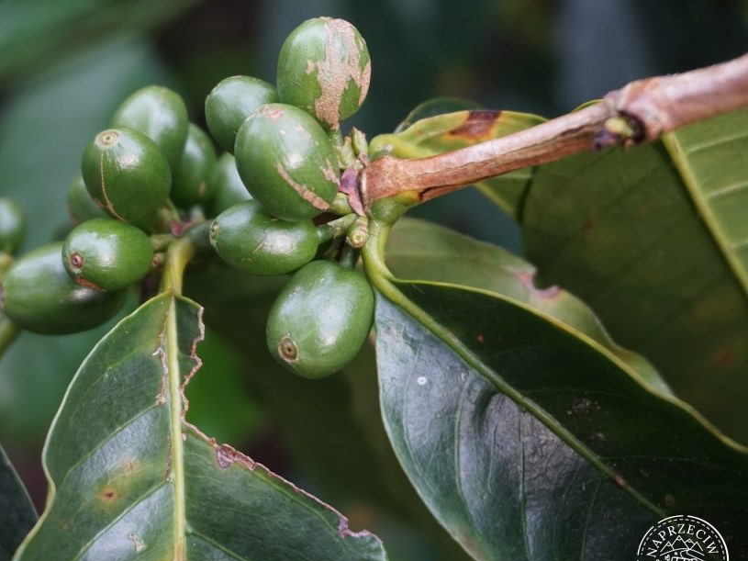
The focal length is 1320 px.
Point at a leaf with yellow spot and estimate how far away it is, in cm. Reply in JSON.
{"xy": [458, 139], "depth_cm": 18.2}
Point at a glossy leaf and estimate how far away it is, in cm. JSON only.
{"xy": [499, 279], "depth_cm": 19.1}
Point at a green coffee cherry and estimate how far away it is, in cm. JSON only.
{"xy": [53, 296], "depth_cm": 17.8}
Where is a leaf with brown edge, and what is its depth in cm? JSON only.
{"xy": [181, 508], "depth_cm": 16.2}
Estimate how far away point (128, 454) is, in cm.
16.5
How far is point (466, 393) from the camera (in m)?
0.165
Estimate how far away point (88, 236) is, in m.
0.170
